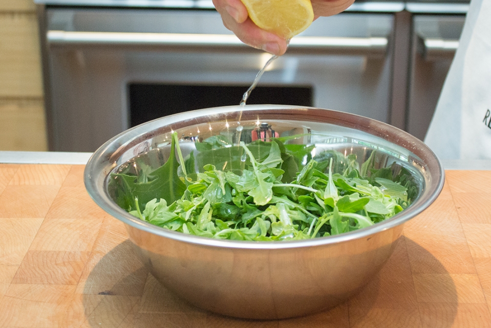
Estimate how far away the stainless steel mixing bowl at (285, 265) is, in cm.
53.7
